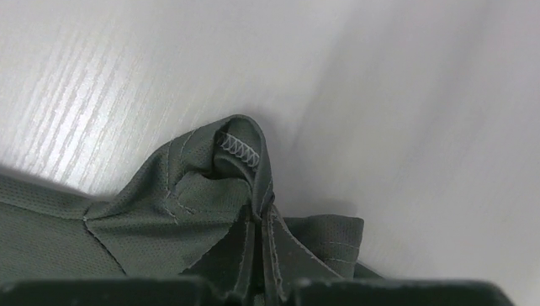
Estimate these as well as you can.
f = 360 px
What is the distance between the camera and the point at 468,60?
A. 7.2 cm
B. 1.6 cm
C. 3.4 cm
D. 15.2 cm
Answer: D
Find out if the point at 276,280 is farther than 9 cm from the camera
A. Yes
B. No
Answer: B
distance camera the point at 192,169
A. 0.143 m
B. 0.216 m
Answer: A
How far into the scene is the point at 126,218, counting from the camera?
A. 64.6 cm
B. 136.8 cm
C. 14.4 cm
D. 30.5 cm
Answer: C
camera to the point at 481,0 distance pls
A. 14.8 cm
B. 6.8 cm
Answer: A
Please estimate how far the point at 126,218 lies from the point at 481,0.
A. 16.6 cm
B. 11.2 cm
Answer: A
